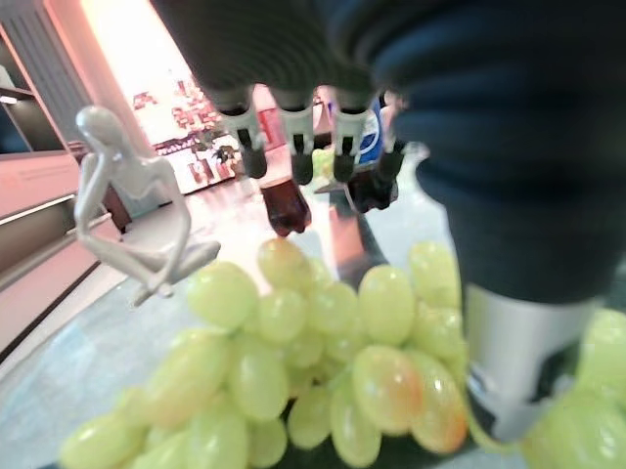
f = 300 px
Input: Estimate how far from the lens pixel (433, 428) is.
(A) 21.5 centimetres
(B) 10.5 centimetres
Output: B
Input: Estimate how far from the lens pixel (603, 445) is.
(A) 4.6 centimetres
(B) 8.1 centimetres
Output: B
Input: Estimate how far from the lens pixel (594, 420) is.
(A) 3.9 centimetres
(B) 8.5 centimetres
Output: B
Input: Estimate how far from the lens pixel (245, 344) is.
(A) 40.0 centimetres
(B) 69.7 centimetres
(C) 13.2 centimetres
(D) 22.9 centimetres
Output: C
